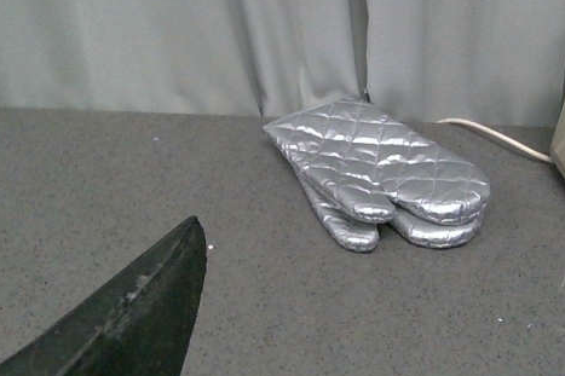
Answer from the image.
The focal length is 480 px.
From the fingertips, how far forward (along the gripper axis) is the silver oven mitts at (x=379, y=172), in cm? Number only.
36.4
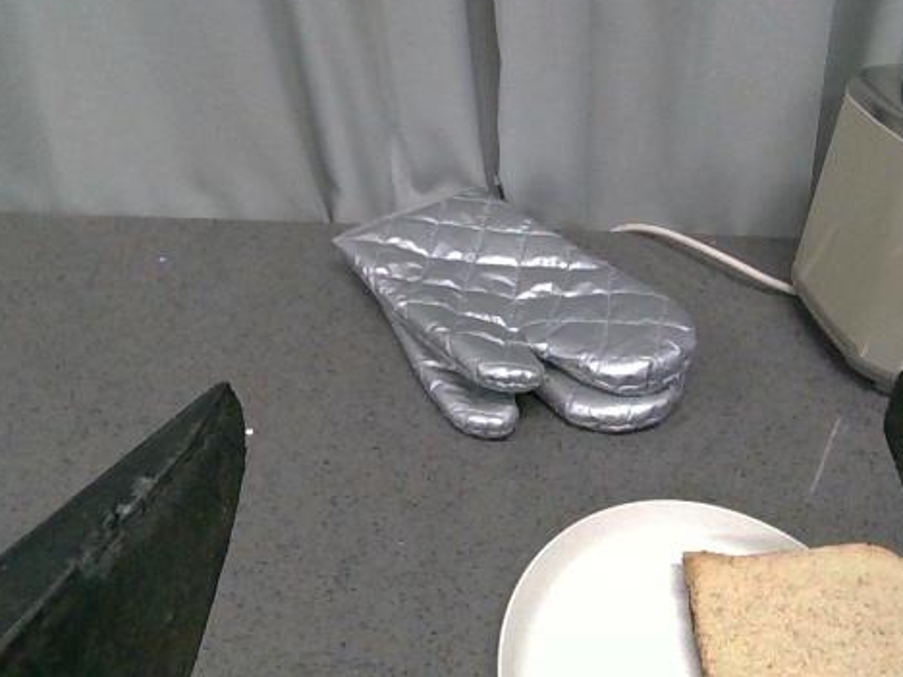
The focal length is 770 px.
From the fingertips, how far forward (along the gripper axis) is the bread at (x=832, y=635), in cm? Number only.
13.8
